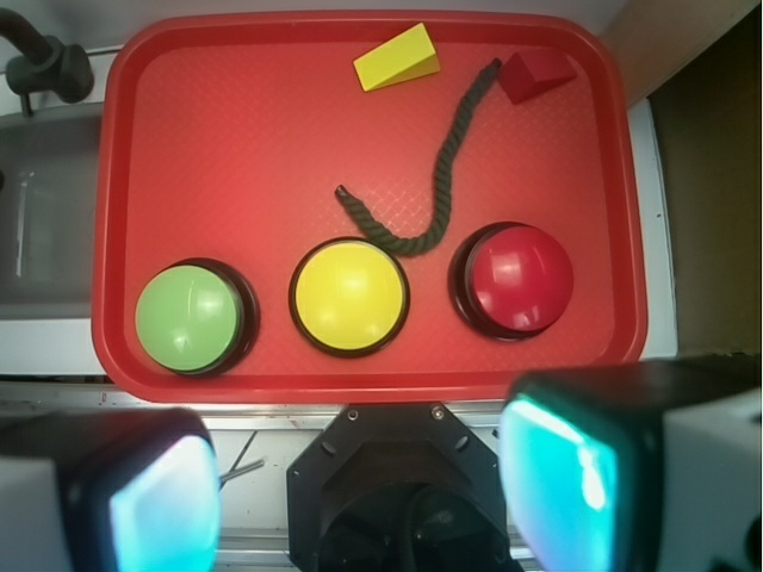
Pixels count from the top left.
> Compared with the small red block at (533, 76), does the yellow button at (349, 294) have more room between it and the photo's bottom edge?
no
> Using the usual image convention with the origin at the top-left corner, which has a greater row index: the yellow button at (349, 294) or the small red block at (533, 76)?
the yellow button
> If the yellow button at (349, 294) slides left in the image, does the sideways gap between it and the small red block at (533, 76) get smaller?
no
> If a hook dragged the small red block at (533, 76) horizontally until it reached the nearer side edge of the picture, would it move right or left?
right
